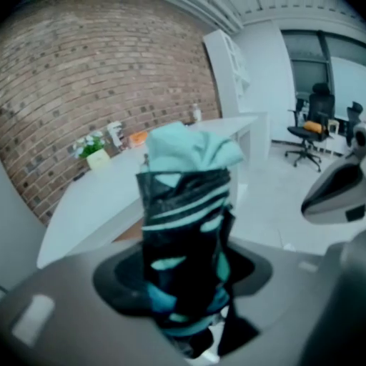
the umbrella at x=185, y=235 distance from lens ... 2.7 inches.
farther object (the spot at x=128, y=145 | the spot at x=108, y=236) ... The spot at x=128, y=145.
viewer distance to the spot at x=260, y=152 ... 48.7 inches.
